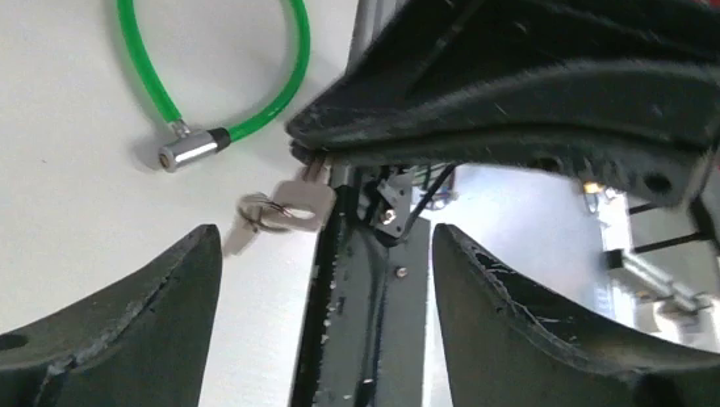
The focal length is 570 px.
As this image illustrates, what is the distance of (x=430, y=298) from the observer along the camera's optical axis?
1.858ft

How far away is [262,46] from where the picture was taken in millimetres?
511

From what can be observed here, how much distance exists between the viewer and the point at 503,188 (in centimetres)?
72.1

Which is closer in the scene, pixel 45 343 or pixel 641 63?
pixel 45 343

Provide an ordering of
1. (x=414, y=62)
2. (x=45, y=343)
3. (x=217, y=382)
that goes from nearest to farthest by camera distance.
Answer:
(x=45, y=343), (x=414, y=62), (x=217, y=382)

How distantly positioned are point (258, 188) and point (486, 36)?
315 mm

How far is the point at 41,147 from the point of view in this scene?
35.7 centimetres

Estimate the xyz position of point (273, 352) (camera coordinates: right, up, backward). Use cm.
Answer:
(-6.7, -11.4, -44.0)

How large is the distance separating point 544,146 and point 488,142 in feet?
0.06

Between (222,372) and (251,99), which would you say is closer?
(222,372)

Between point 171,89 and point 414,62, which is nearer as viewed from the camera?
point 414,62

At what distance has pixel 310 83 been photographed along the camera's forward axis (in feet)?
1.78

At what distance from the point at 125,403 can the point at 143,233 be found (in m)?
0.33

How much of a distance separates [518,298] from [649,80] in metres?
0.09

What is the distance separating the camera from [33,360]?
63mm

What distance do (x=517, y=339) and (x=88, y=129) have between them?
372 mm

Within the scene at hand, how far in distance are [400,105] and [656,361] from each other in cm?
12.2

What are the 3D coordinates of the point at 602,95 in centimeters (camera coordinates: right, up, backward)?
(6.6, 3.0, -15.6)

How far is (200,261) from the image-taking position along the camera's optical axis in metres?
0.12

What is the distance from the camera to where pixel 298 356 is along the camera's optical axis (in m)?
0.46

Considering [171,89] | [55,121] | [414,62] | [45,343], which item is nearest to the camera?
[45,343]

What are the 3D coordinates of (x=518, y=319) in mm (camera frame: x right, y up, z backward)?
(24, -17, -87)

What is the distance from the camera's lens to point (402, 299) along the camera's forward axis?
21.32 inches
